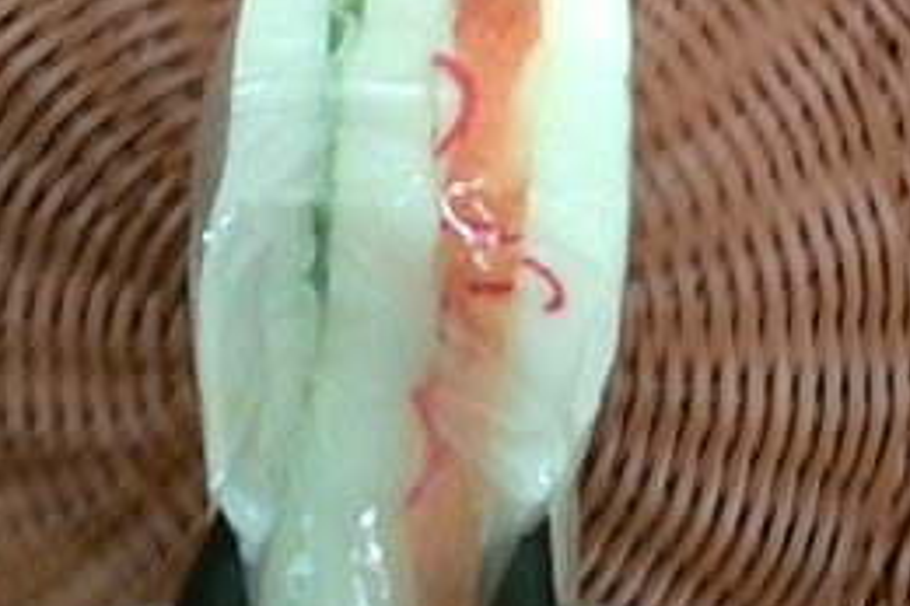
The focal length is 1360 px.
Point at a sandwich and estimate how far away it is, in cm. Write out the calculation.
Location: (414, 306)
Opposite edges: (197, 353), (614, 353)
Size in pixels = 614 - 197 = 417 px
True size ≈ 4.4 cm
Distance = focal length * true size / size in pixels = 1360 * 4.4 / 417 = 14.4 cm
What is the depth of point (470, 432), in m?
0.139
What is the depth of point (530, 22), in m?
0.154
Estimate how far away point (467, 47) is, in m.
0.152
